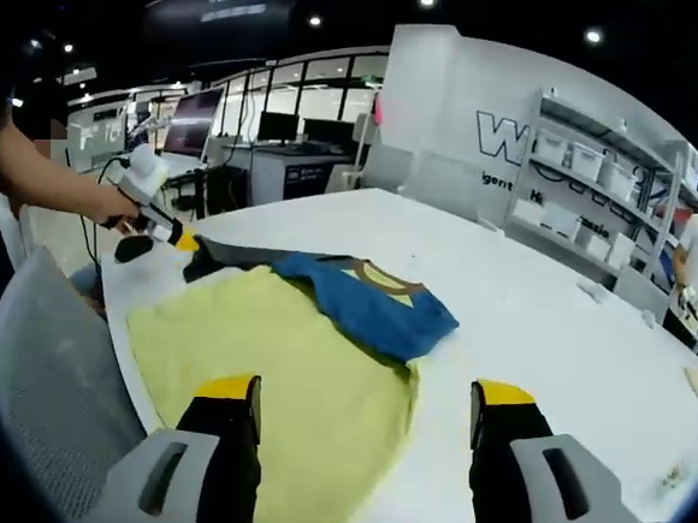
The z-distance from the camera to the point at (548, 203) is 66.4in.
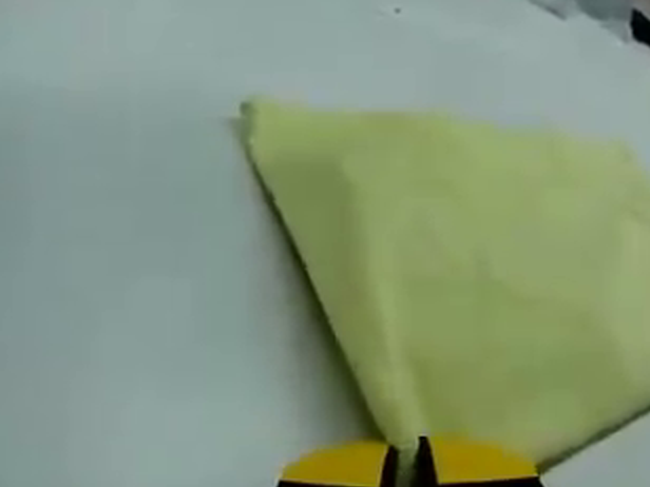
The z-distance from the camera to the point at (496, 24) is 22.6in.
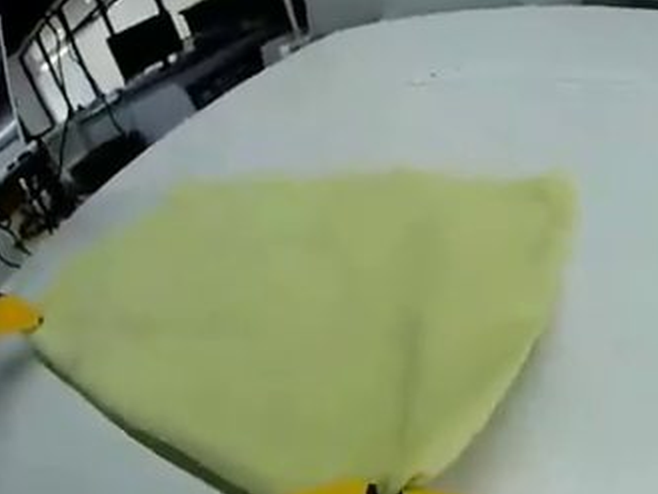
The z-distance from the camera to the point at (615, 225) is 7.5in.
